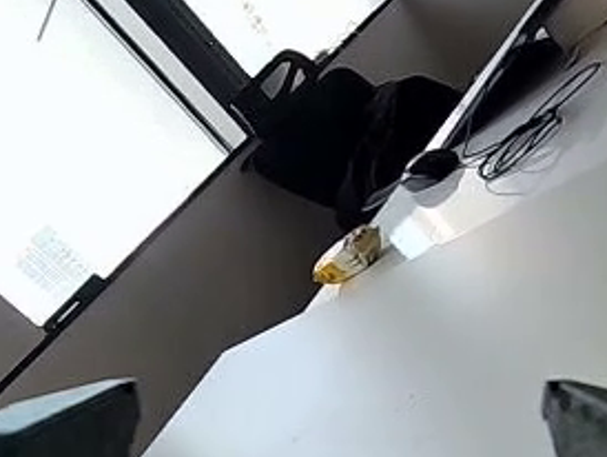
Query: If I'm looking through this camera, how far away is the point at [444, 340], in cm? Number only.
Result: 50.8
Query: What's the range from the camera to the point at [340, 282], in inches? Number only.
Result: 34.3
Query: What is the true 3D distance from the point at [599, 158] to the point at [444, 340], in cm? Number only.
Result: 21.8
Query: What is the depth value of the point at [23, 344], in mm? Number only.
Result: 1518
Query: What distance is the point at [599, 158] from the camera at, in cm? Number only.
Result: 58.1
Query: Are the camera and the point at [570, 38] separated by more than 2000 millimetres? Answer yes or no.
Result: no
